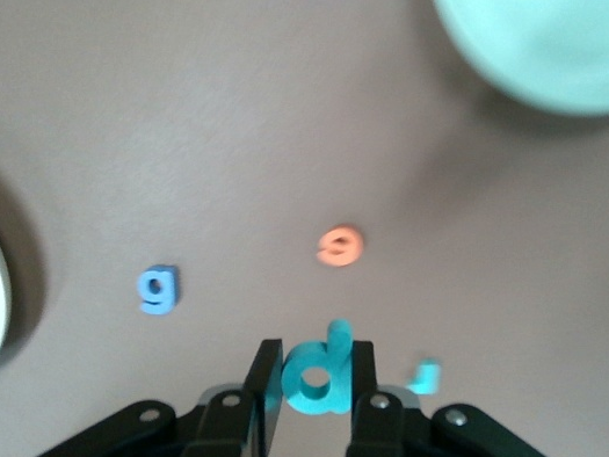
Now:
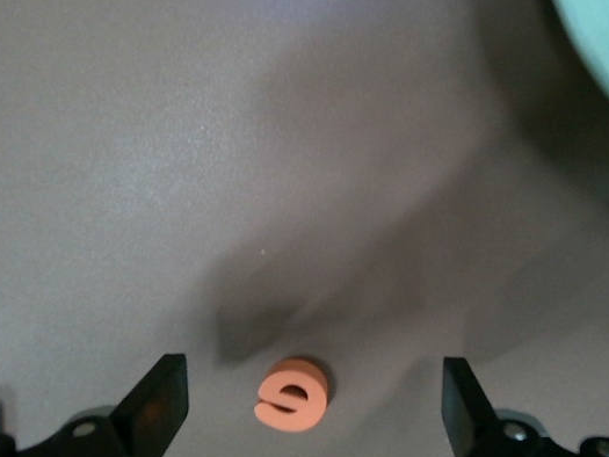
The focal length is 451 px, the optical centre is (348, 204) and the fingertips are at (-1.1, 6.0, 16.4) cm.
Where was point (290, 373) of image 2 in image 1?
[338, 232]
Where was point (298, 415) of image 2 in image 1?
[344, 255]
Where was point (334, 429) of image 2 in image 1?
[367, 263]
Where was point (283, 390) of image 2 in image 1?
[334, 241]
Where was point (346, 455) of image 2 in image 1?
[374, 279]
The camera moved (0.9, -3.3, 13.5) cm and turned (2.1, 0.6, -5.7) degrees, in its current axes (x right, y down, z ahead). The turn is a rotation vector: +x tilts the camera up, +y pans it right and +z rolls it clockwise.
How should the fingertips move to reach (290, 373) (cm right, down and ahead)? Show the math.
Match in image 1: (338, 232)
Lens distortion: small
Corrected for the turn = (338, 232) rotated by (-2.1, -0.6, 5.7) degrees = (330, 247)
Disparity in y = 247 - 373 = -126 px
Pixels from centre = 247 - 204 = 43 px
Depth = (focal length * move down - pixels from centre * move ahead) / disparity = (451 * (-3.3) - 43 * 13.5) / (-126) = (-1488.3 - 580.5) / (-126) = -2068.8 / (-126) = 16.4 cm
Right of the camera = (x - centre x) * depth / focal length = (290 - 348) * 16.4 / 451 = -2.1 cm
Down from the camera = (y - centre y) * depth / focal length = (373 - 204) * 16.4 / 451 = 6.1 cm
Offset = (right, down, depth) - fingertips = (-2.1, 6.1, 16.4) - (-1.1, 6.0, 16.4) = (-1.0, 0.1, 0.0) cm
Between the fingers? yes
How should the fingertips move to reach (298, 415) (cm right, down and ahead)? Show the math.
Match in image 1: (344, 255)
Lens distortion: small
Corrected for the turn = (344, 255) rotated by (-2.1, -0.6, 5.7) degrees = (333, 271)
Disparity in y = 271 - 415 = -144 px
Pixels from centre = 271 - 204 = 67 px
Depth = (focal length * move down - pixels from centre * move ahead) / disparity = (451 * (-3.3) - 67 * 13.5) / (-144) = (-1488.3 - 904.5) / (-144) = -2392.8 / (-144) = 16.6 cm
Right of the camera = (x - centre x) * depth / focal length = (298 - 348) * 16.6 / 451 = -1.8 cm
Down from the camera = (y - centre y) * depth / focal length = (415 - 204) * 16.6 / 451 = 7.8 cm
Offset = (right, down, depth) - fingertips = (-1.8, 7.8, 16.6) - (-1.1, 6.0, 16.4) = (-0.7, 1.8, 0.2) cm
Between the fingers? no
